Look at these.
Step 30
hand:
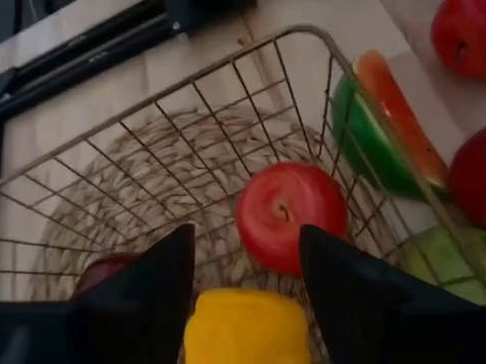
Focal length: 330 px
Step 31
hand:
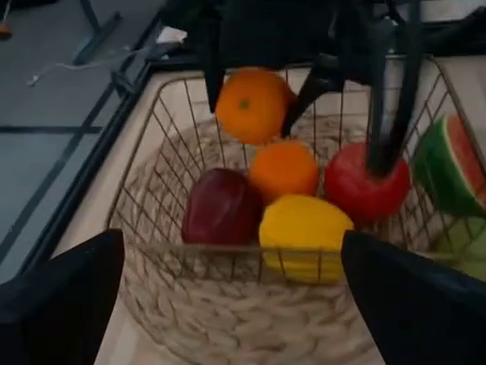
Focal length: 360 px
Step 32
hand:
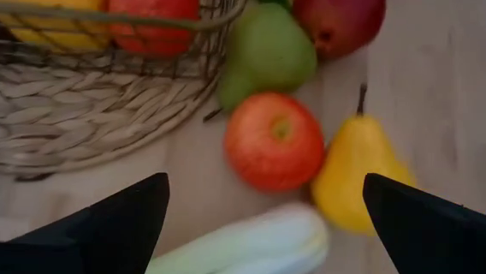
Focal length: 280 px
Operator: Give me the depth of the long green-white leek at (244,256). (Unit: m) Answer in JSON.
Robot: {"value_m": 0.184}
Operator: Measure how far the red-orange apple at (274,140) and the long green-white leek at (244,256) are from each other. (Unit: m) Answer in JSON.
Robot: {"value_m": 0.080}
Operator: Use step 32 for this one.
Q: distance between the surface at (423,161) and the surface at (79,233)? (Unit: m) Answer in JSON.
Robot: {"value_m": 0.294}
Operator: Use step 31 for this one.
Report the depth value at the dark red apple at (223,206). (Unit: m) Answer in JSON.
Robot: {"value_m": 0.350}
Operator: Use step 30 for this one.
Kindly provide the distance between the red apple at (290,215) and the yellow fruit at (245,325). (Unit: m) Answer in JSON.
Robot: {"value_m": 0.076}
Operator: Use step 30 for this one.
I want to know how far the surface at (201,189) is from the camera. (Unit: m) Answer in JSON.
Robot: {"value_m": 0.329}
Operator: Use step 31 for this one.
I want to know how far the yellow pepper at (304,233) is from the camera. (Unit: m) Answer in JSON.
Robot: {"value_m": 0.317}
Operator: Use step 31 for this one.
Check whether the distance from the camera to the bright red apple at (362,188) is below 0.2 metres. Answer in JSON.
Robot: {"value": false}
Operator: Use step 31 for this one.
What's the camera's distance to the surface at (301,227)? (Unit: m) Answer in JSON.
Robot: {"value_m": 0.321}
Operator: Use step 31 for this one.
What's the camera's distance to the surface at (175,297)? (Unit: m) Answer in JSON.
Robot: {"value_m": 0.367}
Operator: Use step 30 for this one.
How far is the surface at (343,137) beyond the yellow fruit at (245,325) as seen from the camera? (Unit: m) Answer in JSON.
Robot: {"value_m": 0.083}
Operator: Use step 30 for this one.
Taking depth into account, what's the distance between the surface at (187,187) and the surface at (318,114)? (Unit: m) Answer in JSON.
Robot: {"value_m": 0.150}
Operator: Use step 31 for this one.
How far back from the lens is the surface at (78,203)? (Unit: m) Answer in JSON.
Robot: {"value_m": 0.475}
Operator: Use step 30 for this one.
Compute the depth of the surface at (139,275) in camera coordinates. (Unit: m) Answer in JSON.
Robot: {"value_m": 0.067}
